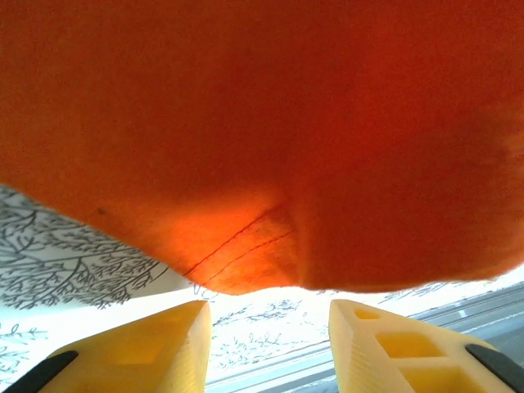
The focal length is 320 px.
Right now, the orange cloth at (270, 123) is 57 mm from the gripper tips.
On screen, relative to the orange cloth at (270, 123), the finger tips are lower.
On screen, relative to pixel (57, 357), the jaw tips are higher.
